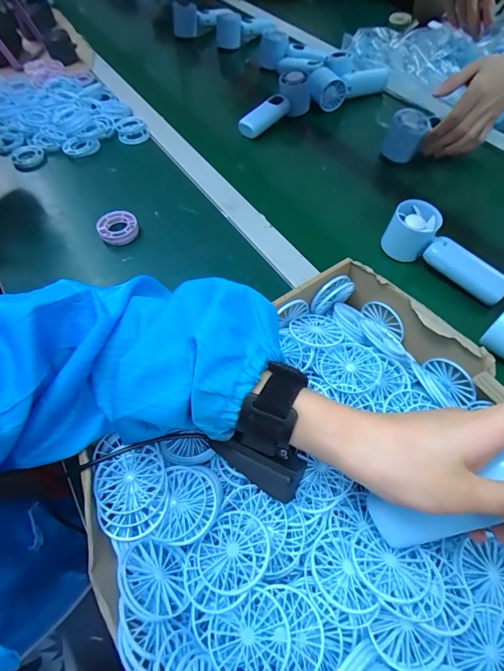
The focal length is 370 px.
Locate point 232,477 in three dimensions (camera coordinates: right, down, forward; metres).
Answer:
(-0.015, 0.113, 0.298)

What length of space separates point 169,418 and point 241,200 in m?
0.37

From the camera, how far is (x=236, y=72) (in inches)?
35.17

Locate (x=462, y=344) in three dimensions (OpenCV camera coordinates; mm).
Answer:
(174, 8, 310)

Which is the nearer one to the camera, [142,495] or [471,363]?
[142,495]

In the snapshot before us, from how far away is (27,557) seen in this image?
0.949 ft

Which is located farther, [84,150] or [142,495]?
[84,150]

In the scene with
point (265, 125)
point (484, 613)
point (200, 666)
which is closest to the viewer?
point (200, 666)

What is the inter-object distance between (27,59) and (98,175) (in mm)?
383

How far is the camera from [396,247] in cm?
47.5

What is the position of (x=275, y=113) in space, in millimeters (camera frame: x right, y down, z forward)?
(41, -387, 650)

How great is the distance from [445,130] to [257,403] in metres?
0.54

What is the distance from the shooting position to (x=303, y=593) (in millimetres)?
237

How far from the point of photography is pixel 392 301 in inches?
13.96

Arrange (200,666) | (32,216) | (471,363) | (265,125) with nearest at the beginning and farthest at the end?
(200,666) → (471,363) → (32,216) → (265,125)

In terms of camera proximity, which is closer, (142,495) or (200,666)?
(200,666)

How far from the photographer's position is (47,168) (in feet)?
1.95

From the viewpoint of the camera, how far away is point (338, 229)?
616 millimetres

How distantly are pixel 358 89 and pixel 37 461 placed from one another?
0.79 meters

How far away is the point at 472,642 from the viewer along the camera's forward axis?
23.5 cm

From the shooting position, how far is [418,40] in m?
0.70

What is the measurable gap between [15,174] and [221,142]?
0.68m

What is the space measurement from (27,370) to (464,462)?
0.26 m
